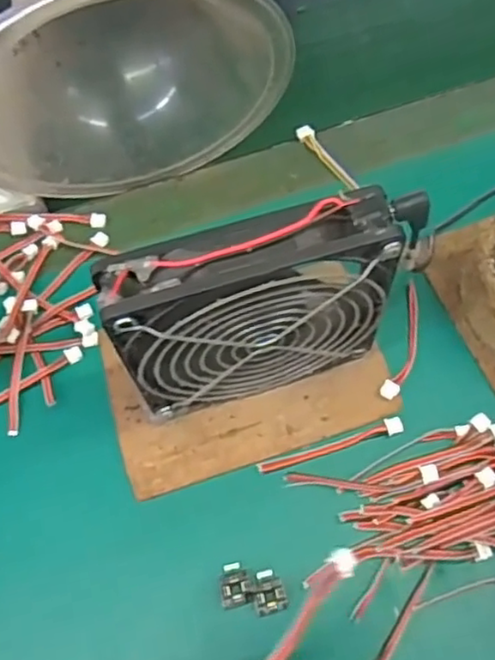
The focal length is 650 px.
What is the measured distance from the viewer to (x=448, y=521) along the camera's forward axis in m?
0.30

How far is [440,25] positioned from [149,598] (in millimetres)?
417

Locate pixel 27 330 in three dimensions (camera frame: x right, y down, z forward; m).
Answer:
(-0.122, 0.000, 0.362)

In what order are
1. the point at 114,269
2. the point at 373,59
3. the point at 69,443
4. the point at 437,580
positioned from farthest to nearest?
1. the point at 373,59
2. the point at 69,443
3. the point at 437,580
4. the point at 114,269

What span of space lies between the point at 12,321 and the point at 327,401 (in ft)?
0.59

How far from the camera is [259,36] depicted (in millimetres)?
316

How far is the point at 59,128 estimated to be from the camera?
1.218 ft

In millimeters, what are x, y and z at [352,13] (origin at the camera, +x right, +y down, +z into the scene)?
(78, -237, 470)

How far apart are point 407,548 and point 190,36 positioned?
28.6cm

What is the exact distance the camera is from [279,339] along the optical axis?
0.951ft

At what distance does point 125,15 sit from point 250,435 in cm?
25.4

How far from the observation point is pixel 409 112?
0.42 m

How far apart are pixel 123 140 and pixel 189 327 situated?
18.2cm

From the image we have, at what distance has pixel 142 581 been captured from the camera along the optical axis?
31.3 centimetres

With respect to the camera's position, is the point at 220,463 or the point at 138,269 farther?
the point at 220,463

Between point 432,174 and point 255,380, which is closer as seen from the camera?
point 255,380

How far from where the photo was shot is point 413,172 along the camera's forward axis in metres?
0.39

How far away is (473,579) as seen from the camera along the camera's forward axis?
0.30m

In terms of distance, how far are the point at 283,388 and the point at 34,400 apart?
0.13 m

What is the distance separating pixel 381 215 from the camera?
0.24 m

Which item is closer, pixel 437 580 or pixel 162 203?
pixel 437 580

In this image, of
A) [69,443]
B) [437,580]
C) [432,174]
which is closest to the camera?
[437,580]

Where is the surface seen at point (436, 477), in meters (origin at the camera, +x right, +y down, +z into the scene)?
(0.091, 0.071, 0.316)
